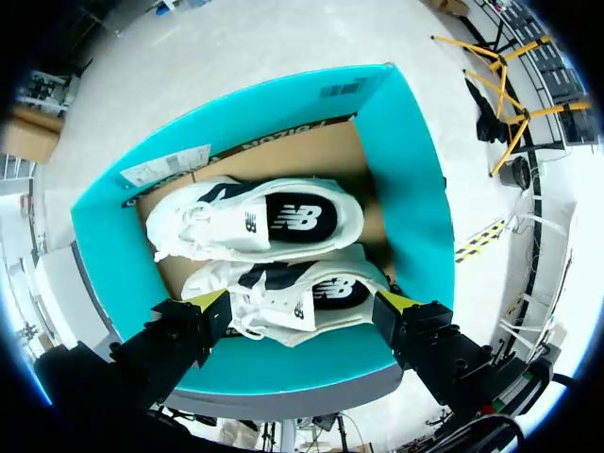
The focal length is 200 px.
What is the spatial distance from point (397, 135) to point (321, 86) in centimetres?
8.5

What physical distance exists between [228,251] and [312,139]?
0.19 meters

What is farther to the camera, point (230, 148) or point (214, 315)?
point (230, 148)

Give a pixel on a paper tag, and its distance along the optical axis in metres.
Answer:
(165, 165), 0.184 metres

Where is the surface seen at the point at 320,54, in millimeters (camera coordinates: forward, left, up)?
(250, -28, 287)

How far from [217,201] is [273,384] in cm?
21.4

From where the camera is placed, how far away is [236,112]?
0.14 metres

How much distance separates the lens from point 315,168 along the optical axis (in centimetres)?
27.1

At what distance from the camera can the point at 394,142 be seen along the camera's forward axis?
0.17m

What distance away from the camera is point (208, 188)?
21.8cm

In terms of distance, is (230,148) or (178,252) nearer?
(178,252)

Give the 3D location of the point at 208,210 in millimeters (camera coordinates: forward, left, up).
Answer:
(187, 97, 12)

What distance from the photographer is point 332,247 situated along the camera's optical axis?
0.629 ft

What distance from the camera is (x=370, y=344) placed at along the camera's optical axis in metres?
0.20

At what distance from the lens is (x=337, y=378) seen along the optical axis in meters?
0.16

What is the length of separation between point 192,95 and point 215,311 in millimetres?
339

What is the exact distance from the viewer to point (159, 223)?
216 mm

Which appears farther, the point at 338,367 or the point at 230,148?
the point at 230,148
